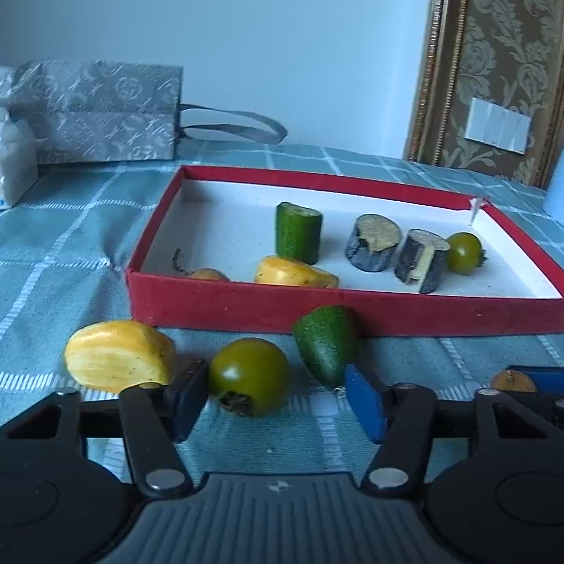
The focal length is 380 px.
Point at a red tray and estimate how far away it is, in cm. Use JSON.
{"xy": [434, 315], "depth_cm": 20.4}
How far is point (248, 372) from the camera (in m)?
0.139
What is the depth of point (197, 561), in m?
0.041
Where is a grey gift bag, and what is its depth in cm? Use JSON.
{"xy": [94, 111], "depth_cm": 38.6}
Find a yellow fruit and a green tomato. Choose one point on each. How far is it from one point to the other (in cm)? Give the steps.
Yellow fruit: at (295, 273), depth: about 20.9 cm
Green tomato: at (249, 377), depth: about 13.8 cm
Gap in the image plane: about 4.4 cm
Depth gap = 20.9 - 13.8 = 7.1 cm
Straight-line distance = sqrt(gap in the image plane^2 + depth gap^2) = sqrt(4.4^2 + 7.1^2) = 8.4 cm
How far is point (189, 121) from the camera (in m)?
0.521
